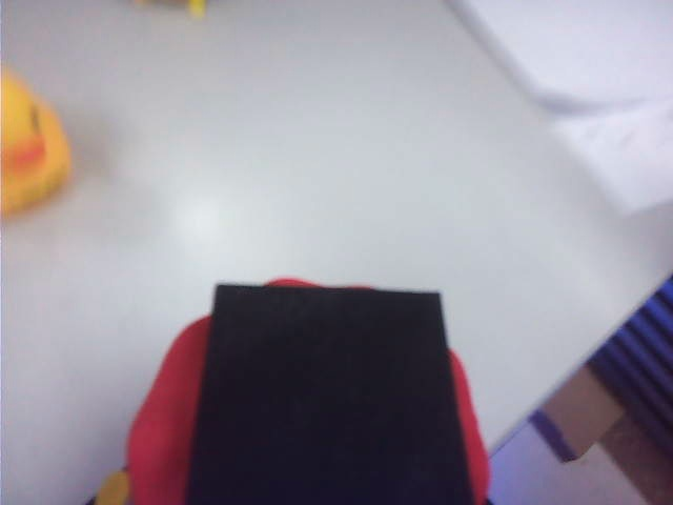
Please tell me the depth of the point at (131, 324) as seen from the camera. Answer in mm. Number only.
137
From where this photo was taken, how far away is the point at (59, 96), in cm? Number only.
17.4
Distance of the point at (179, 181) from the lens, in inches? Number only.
6.6
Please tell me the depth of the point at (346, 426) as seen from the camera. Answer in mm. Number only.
61
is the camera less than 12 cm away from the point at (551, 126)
no
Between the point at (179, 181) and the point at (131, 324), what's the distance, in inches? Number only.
2.2
